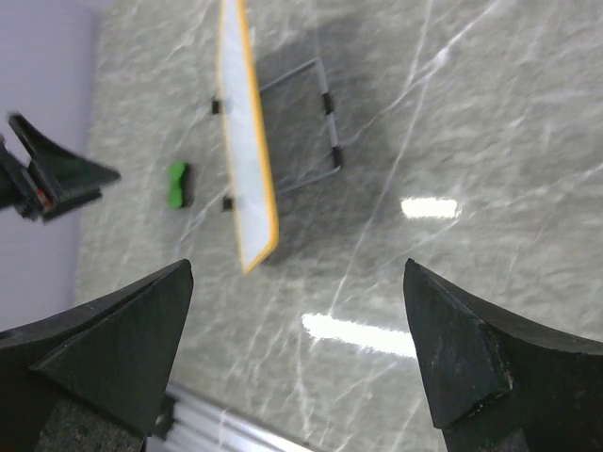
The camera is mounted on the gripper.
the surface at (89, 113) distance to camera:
81.1cm
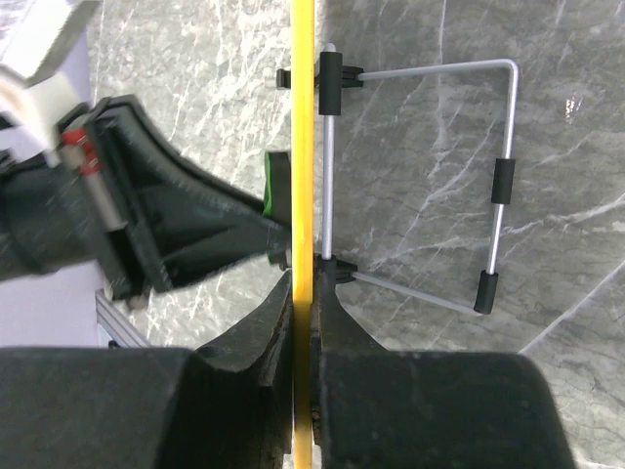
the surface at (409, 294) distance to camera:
28.6cm
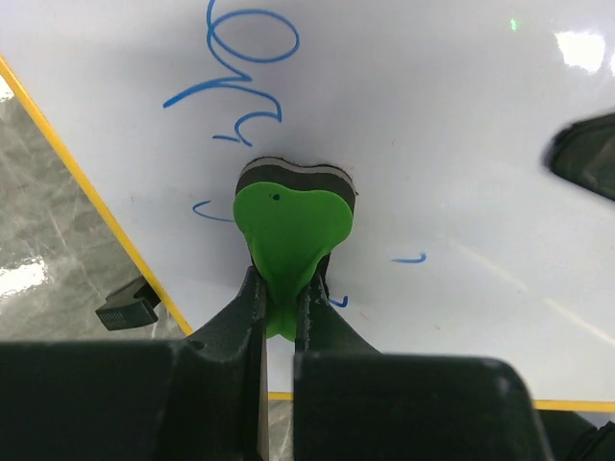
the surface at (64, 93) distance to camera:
12.5cm
